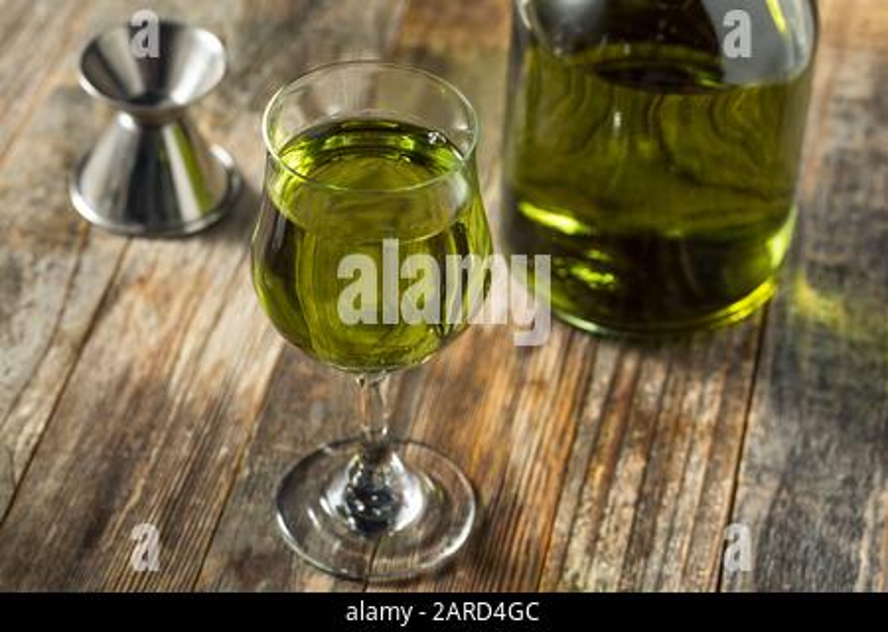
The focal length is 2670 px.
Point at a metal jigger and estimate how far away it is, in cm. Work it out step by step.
Location: (152, 135)
Endpoints: (152, 236), (158, 22)
Size in the image = √((158 - 152)² + (236 - 22)²) = 214 px
Actual size ≈ 7.5 cm
Distance = focal length · actual size / size in the image = 2670 · 7.5 / 214 = 93.6 cm
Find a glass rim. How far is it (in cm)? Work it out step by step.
Location: (379, 66)
Endpoints: (263, 119), (478, 129)
Size in the image = √((478 - 263)² + (129 - 119)²) = 215 px
Actual size ≈ 6.2 cm
Distance = focal length · actual size / size in the image = 2670 · 6.2 / 215 = 77.0 cm
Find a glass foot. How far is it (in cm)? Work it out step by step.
Location: (375, 512)
Endpoints: (277, 510), (474, 512)
Size in the image = √((474 - 277)² + (512 - 510)²) = 197 px
Actual size ≈ 6.3 cm
Distance = focal length · actual size / size in the image = 2670 · 6.3 / 197 = 85.4 cm
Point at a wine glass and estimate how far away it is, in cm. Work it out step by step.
Location: (371, 299)
Endpoints: (368, 62), (375, 579)
Size in the image = √((375 - 368)² + (579 - 62)²) = 517 px
Actual size ≈ 15.0 cm
Distance = focal length · actual size / size in the image = 2670 · 15.0 / 517 = 77.5 cm
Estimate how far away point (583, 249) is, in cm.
89.1
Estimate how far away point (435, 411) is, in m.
0.88
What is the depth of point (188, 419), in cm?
86.9
